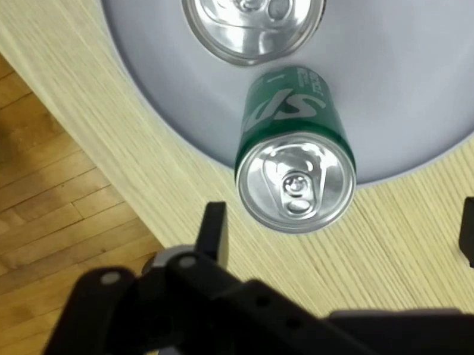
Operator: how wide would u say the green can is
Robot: Roughly 0.052 m
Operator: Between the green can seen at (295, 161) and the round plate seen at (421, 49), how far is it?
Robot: Roughly 0.135 m
